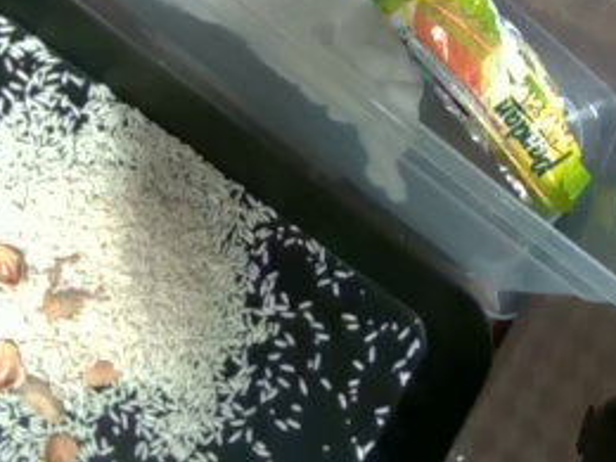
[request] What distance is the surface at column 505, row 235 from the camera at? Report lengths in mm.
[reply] Maybe 299 millimetres.
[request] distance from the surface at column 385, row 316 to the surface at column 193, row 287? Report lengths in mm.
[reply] It comes to 90 millimetres.
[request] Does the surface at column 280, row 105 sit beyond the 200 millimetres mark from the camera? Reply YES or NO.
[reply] YES
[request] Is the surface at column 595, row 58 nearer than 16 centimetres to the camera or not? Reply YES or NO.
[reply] NO
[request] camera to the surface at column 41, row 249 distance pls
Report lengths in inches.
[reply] 12.2 inches, roughly.
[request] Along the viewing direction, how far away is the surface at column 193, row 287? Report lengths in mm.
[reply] 329 millimetres, roughly.
